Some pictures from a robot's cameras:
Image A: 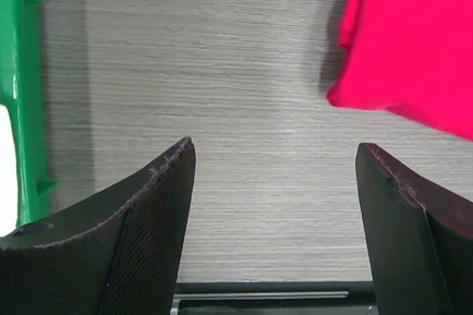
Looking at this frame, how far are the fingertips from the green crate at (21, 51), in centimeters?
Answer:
It measures 17.8 centimeters.
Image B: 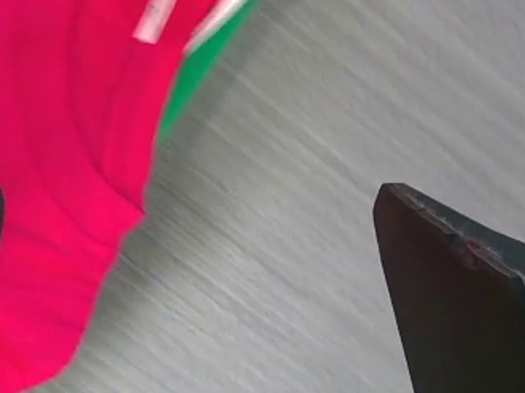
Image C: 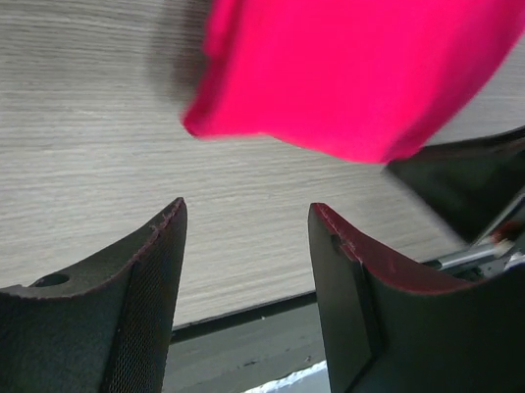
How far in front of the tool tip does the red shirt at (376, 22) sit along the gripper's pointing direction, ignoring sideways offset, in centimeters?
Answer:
Roughly 11.9 centimeters.
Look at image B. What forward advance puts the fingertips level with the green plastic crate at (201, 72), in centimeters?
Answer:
The green plastic crate at (201, 72) is 10.9 centimeters ahead.
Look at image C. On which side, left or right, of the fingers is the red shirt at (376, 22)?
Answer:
Going by the photo, right.
